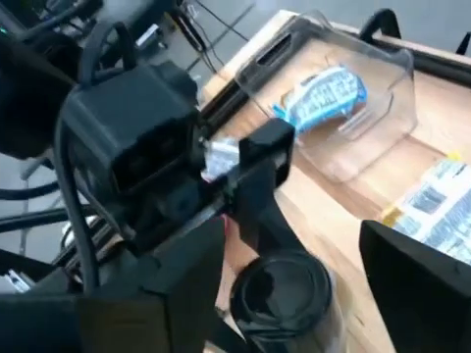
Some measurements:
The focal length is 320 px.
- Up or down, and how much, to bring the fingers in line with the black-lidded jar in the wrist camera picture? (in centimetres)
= down 3.6
